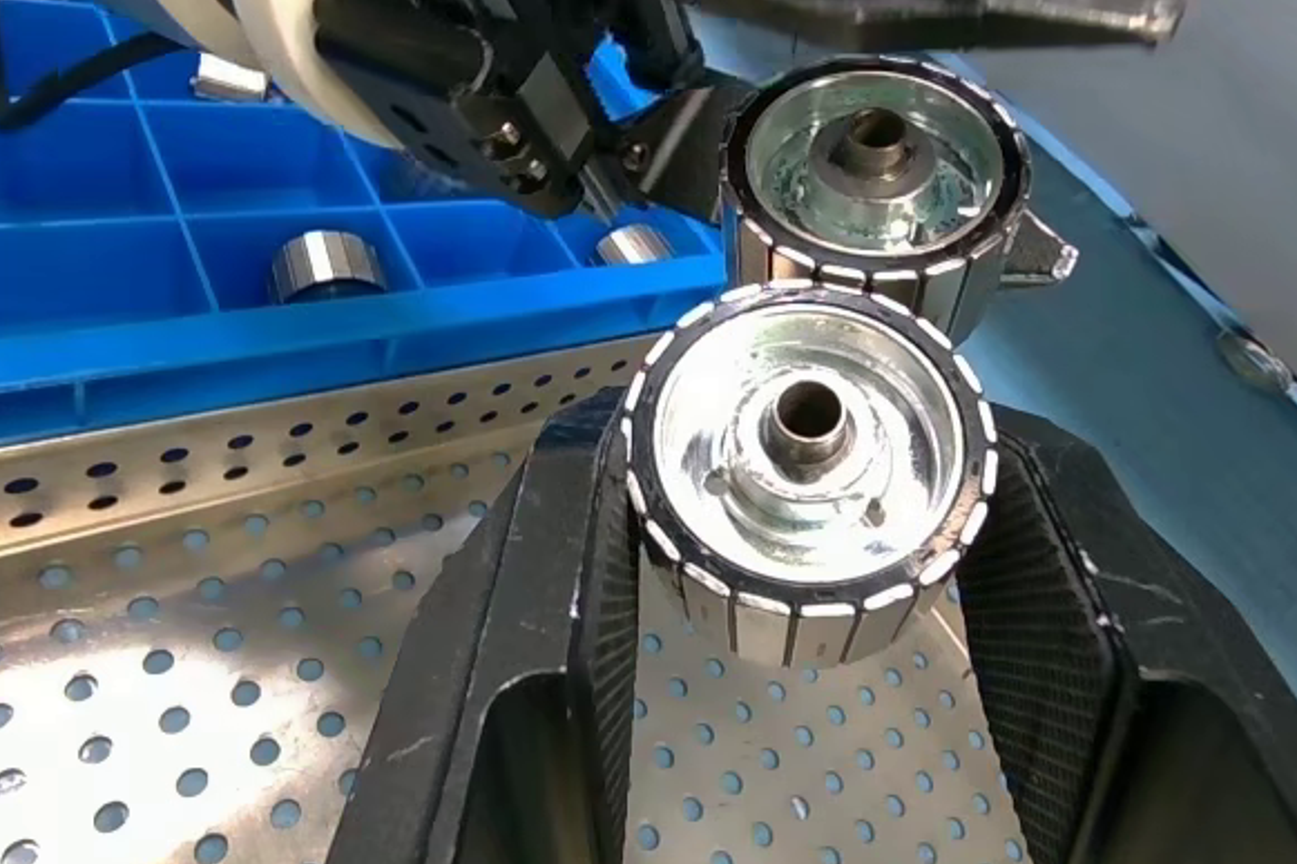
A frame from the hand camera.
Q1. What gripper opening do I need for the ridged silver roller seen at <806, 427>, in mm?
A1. About 33 mm across.

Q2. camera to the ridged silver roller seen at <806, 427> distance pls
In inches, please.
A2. About 3.4 in.

